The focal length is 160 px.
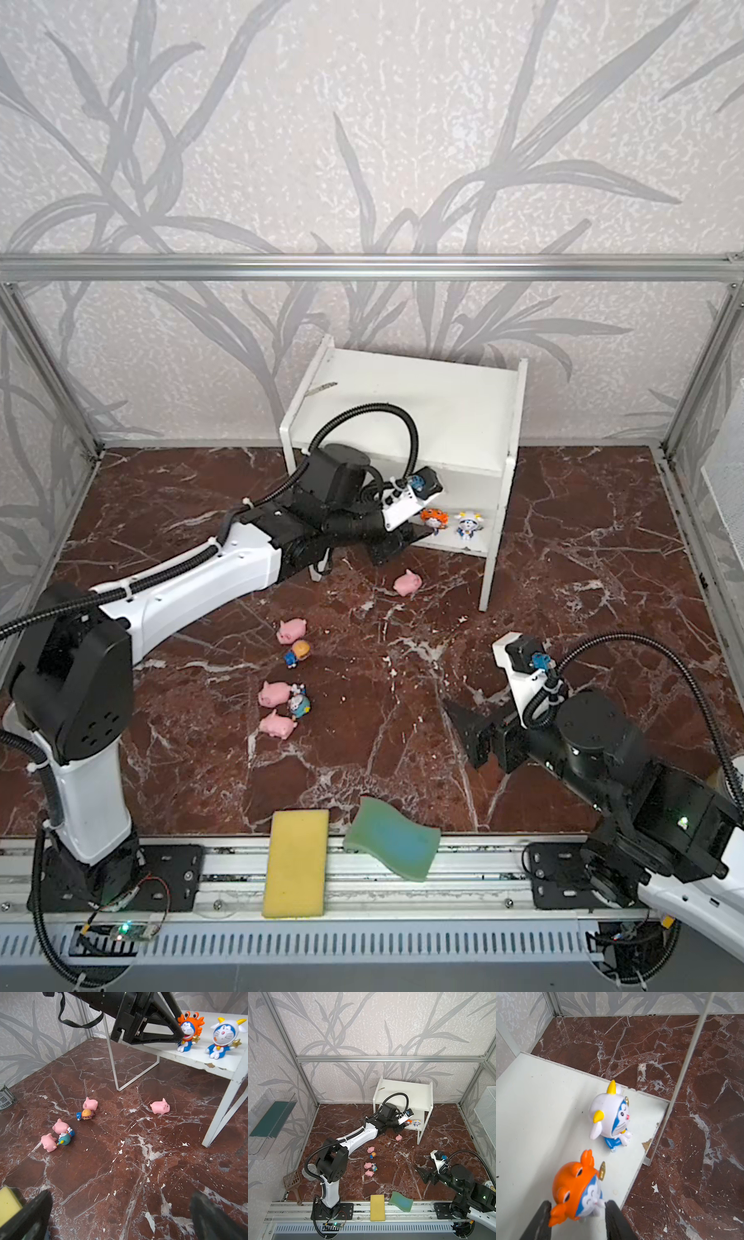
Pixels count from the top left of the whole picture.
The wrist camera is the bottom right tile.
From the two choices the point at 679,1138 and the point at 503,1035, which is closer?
the point at 503,1035

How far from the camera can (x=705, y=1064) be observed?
1.274ft

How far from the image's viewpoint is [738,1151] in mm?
303

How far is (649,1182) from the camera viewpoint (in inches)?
11.09

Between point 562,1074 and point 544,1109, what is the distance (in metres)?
0.046

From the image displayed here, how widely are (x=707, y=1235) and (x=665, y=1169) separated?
0.287ft

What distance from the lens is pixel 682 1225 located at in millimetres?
256

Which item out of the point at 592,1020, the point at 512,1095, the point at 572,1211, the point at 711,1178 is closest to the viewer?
the point at 572,1211

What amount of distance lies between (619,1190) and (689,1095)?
10.96 inches

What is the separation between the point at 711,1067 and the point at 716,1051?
0.144 feet

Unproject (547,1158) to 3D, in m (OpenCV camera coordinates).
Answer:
(-0.063, 0.035, 0.134)

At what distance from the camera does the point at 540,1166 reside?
0.130 meters

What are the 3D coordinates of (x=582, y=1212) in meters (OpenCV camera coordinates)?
(-0.020, 0.047, 0.084)

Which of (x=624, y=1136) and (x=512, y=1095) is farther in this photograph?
(x=512, y=1095)

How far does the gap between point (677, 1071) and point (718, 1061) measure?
7.7 cm

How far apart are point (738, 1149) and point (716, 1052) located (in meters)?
0.195

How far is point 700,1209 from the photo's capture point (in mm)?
266

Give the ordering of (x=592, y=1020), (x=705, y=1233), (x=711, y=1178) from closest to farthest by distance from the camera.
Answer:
(x=705, y=1233), (x=711, y=1178), (x=592, y=1020)

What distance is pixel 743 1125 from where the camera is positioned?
1.060ft

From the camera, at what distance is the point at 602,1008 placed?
22.04 inches

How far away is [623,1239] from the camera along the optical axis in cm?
6.7

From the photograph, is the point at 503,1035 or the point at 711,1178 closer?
the point at 503,1035

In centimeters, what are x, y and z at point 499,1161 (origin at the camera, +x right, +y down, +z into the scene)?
(-11.3, 4.0, 13.3)
